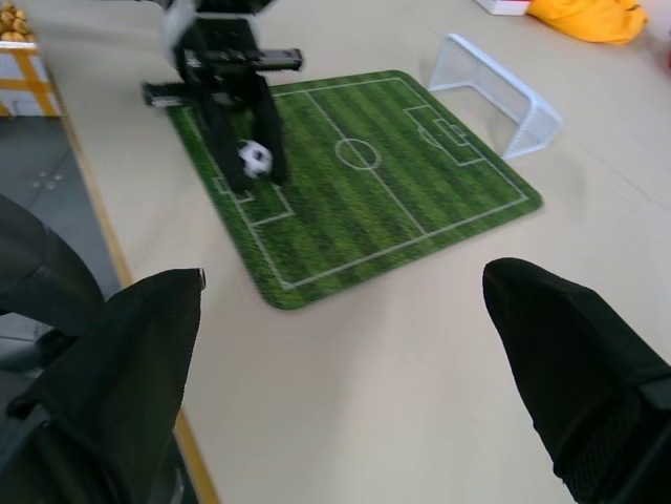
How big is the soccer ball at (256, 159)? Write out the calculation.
Real size ≈ 2.2 cm
Opposite edges: (251, 141), (261, 174)
Size in pixels = √((261 − 251)² + (174 − 141)²) = 34 px
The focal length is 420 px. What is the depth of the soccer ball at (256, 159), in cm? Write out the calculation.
Distance = focal length × real size / size in pixels = 420 × 2.2 / 34 = 27.2 cm
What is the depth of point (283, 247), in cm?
25.6
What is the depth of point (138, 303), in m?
0.071
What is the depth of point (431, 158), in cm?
34.2
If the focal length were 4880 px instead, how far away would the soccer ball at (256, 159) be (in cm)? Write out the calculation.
Distance = focal length × real size / size in pixels = 4880 × 2.2 / 34 = 315.8 cm
